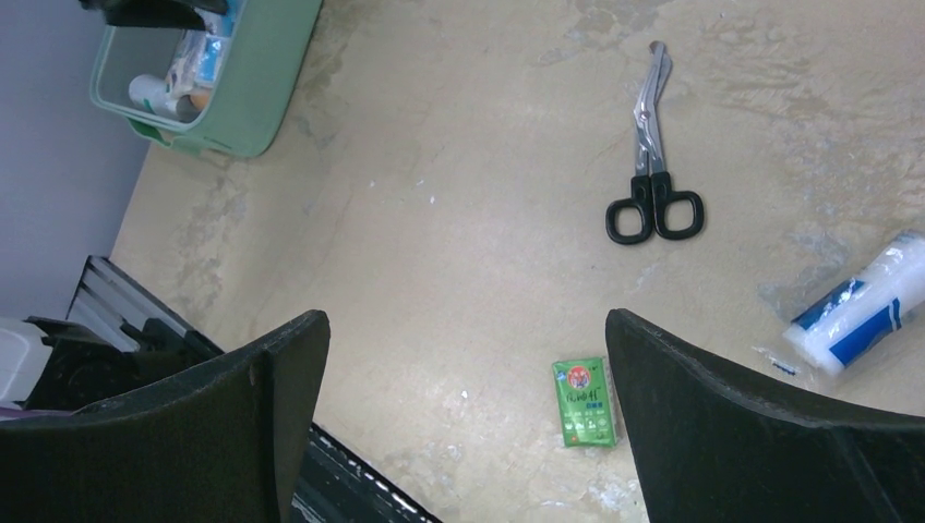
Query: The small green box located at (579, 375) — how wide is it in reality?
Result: 1.3 in.
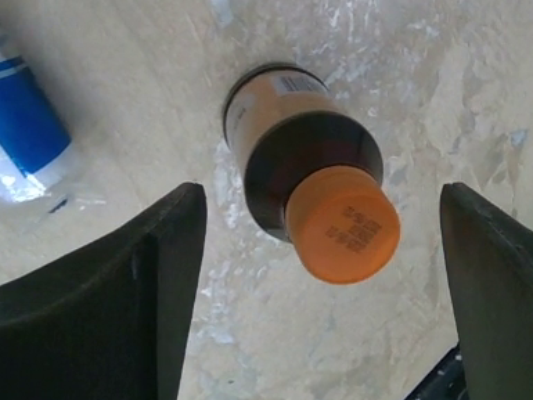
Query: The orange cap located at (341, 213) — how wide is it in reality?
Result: 1.1 in.
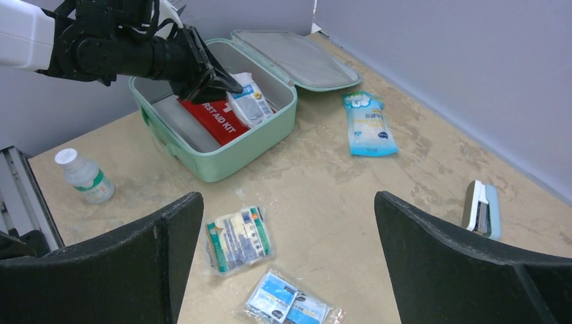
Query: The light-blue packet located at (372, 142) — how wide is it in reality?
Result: 3.1 in.
